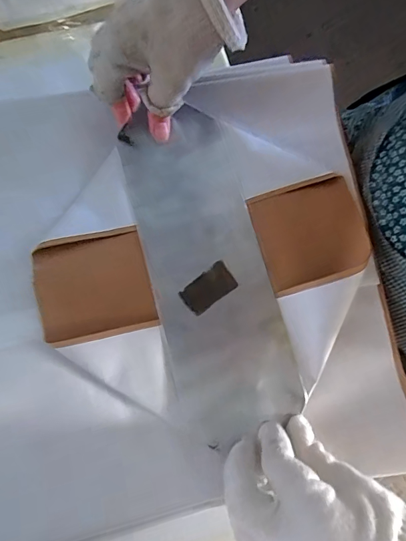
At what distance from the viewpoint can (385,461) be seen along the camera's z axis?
287 millimetres

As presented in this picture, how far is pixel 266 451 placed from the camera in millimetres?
260

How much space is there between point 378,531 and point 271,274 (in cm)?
18.4

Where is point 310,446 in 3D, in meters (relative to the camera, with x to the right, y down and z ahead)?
(0.076, 0.125, 0.277)

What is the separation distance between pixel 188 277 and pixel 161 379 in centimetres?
8.4

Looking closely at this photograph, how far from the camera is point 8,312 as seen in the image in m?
0.314

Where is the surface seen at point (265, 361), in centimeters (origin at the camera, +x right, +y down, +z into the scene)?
(5.0, 7.3, 31.3)

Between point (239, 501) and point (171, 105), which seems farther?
point (171, 105)

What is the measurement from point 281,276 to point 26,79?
0.306m

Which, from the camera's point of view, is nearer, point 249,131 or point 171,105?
point 171,105

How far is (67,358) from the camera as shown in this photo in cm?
29.6

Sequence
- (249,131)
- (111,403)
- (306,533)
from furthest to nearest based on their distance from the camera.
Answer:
(249,131)
(111,403)
(306,533)

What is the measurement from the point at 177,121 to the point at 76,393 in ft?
0.828

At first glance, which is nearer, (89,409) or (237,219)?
(89,409)

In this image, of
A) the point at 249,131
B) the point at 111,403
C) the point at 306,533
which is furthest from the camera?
the point at 249,131

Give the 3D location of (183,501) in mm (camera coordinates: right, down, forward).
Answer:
(-14, 167, 283)

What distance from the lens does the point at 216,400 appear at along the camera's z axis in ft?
0.988

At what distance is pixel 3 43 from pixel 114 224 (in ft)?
0.789

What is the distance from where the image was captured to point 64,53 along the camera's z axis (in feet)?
1.293

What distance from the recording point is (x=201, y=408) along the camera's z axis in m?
0.298

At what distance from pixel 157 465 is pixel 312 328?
15.9cm

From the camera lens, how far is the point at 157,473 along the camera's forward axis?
287mm

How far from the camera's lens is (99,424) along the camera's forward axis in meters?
0.294
